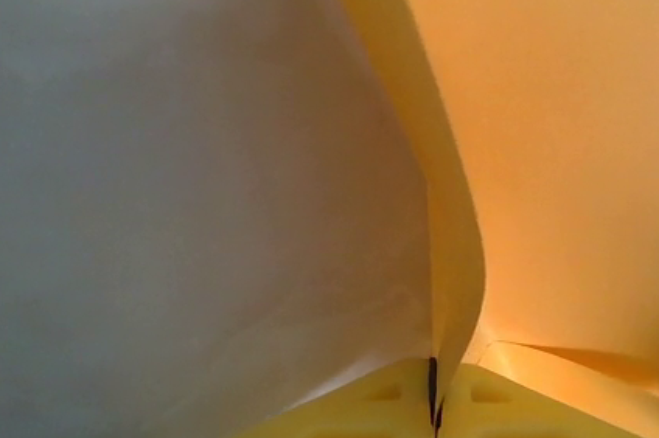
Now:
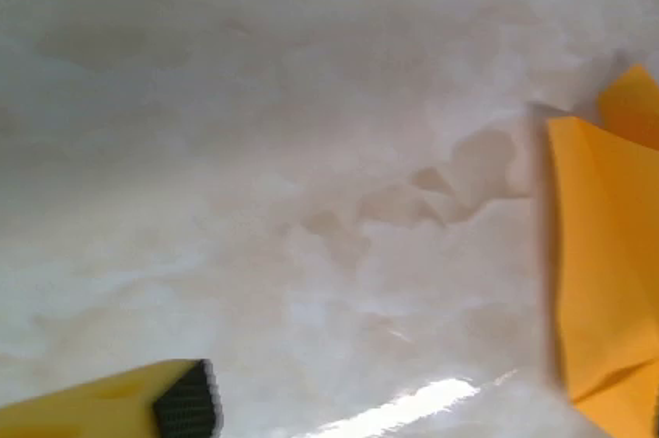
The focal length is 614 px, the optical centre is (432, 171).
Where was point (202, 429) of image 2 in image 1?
on the gripper
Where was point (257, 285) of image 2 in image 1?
out of view
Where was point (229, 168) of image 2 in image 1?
out of view
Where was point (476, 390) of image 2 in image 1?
out of view
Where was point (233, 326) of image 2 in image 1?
out of view
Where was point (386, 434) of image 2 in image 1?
out of view
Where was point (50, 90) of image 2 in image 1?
out of view
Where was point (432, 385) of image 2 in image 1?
out of view
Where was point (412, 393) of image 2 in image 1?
out of view
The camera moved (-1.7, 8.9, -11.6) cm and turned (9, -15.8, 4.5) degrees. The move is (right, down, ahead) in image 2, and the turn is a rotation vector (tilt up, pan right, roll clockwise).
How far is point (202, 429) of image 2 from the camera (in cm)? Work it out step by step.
Same point in image 1: it moves with the camera, so can't triangulate
Depth by eye ≈ 9.1 cm
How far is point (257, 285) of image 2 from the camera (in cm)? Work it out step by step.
Same point in image 1: out of view, so can't triangulate
Depth by eye ≈ 17.0 cm
